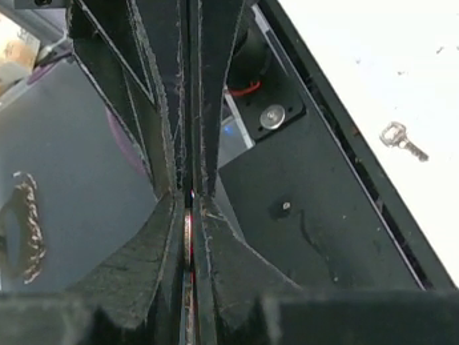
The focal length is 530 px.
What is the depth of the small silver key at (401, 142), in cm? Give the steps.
True size: about 4.5 cm
Endpoints: (387, 128), (420, 161)
Size in pixels = sqrt((420 - 387)^2 + (161 - 128)^2) = 47 px
Distance from the camera = focal length * true size / size in pixels = 530 * 4.5 / 47 = 50.7 cm
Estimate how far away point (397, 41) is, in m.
0.550
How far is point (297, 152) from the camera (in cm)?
56.1
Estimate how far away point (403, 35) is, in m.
0.549
